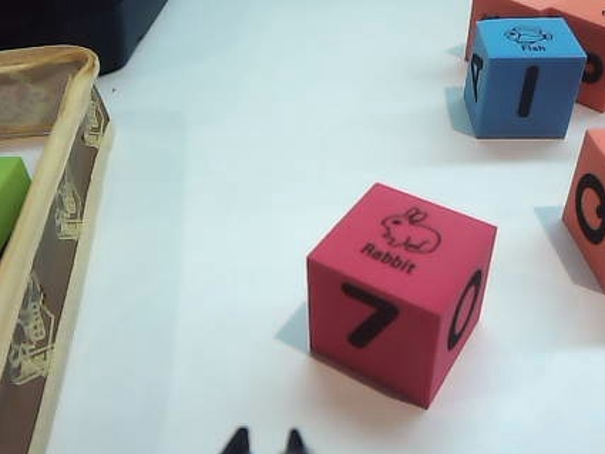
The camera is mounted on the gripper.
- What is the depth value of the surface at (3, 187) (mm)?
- roughly 255 mm
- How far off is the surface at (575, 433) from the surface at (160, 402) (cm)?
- roughly 14.7 cm
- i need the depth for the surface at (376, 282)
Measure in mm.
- roughly 212 mm
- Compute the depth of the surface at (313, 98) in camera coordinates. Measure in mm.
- roughly 402 mm
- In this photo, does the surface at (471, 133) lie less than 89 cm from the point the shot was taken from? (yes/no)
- yes
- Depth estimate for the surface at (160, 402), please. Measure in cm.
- roughly 24.0 cm
